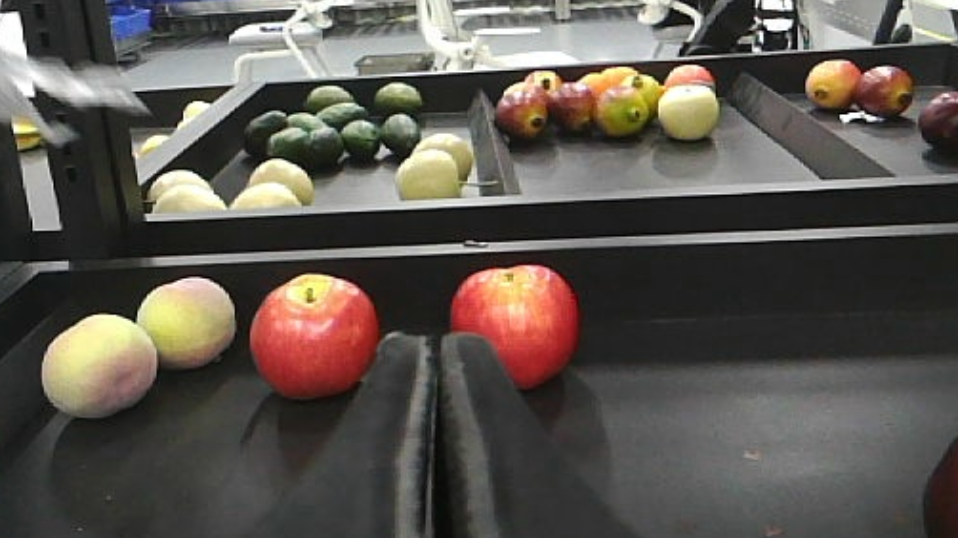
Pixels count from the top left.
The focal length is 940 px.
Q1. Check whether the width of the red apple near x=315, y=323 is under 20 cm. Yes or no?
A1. Yes

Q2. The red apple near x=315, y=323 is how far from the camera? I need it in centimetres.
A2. Approximately 69.6 cm

